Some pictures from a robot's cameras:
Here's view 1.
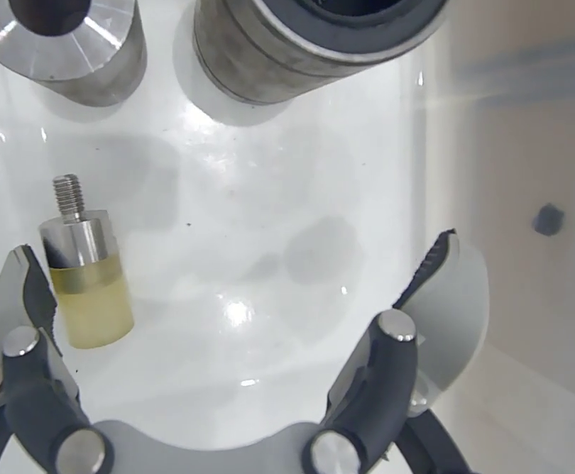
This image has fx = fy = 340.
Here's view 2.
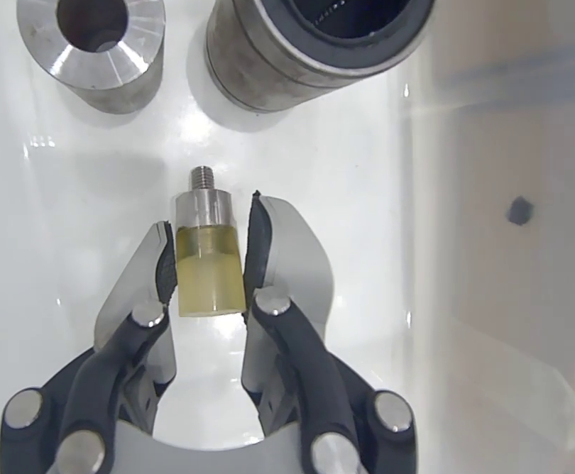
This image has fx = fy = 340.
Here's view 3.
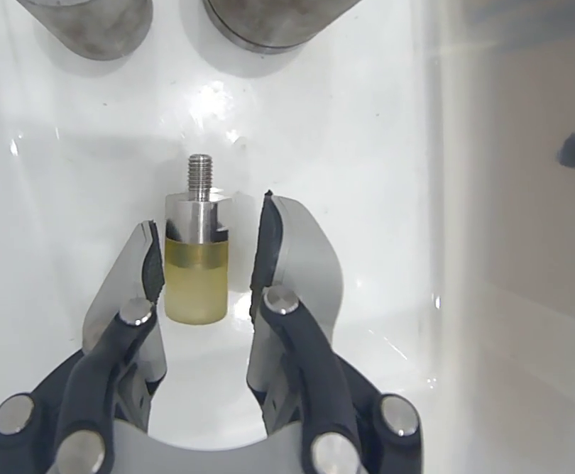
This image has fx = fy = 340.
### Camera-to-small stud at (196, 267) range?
11.0 centimetres.

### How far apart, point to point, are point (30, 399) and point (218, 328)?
8.9 centimetres.

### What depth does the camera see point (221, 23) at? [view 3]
10.9 centimetres.

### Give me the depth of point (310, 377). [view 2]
7.4 centimetres.

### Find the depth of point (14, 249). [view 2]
12.1 centimetres.

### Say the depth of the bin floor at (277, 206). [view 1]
14.2 centimetres.

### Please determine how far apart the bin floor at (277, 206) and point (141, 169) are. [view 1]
5.7 centimetres.

